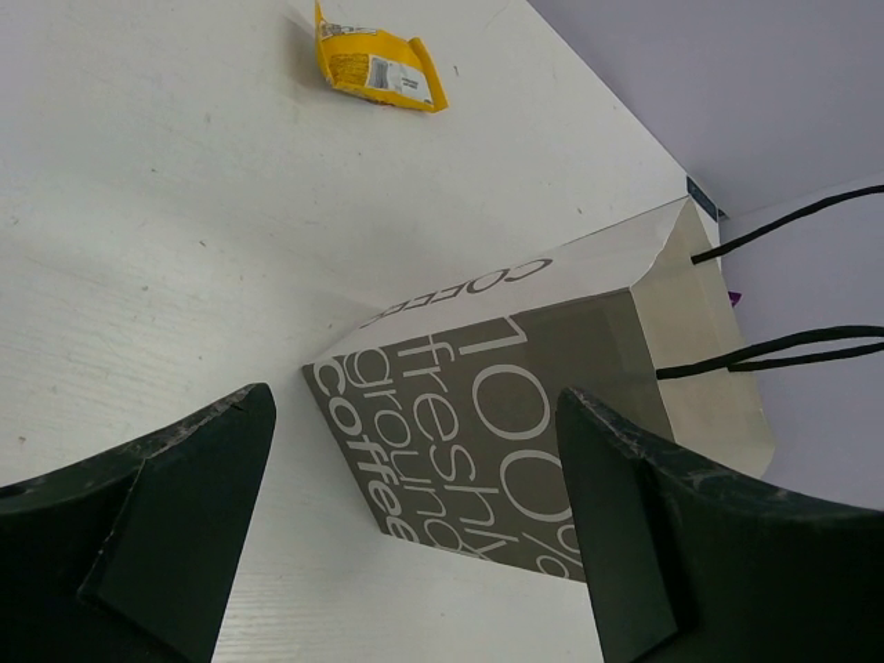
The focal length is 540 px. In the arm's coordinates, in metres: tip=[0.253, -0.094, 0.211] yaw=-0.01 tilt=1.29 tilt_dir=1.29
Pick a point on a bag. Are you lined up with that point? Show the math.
Bag: at (437, 394)
Going straight down, the gripper lands at: (171, 445)
Gap right in the picture ~ 0.085 m
Gap up in the picture ~ 0.023 m
Picture right, in the arm's axes = (cos(yaw), sin(yaw)) = (cos(-0.01), sin(-0.01)) = (1.000, -0.010)
Picture up, in the arm's axes = (-sin(yaw), cos(yaw)) = (0.010, 1.000)
Move = gap right * picture right + gap up * picture up = 0.085 * (1.000, -0.010) + 0.023 * (0.010, 1.000) = (0.085, 0.022) m
Goal = tip + move = (0.253, -0.094) + (0.085, 0.022) = (0.338, -0.072) m
Length of the move = sqrt(0.085**2 + 0.022**2) = 0.088 m
Lined up (within 0.02 m)? 0.088 >= 0.02, so no
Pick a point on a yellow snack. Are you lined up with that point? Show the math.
Yellow snack: at (373, 65)
Going straight down, the gripper lands at: (171, 445)
Gap right in the picture ~ 0.085 m
Gap up in the picture ~ 0.271 m
Picture right, in the arm's axes = (cos(yaw), sin(yaw)) = (cos(-0.01), sin(-0.01)) = (1.000, -0.010)
Picture up, in the arm's axes = (-sin(yaw), cos(yaw)) = (0.010, 1.000)
Move = gap right * picture right + gap up * picture up = 0.085 * (1.000, -0.010) + 0.271 * (0.010, 1.000) = (0.088, 0.270) m
Goal = tip + move = (0.253, -0.094) + (0.088, 0.270) = (0.341, 0.176) m
Length of the move = sqrt(0.088**2 + 0.270**2) = 0.284 m
Lined up (within 0.02 m)? 0.284 >= 0.02, so no
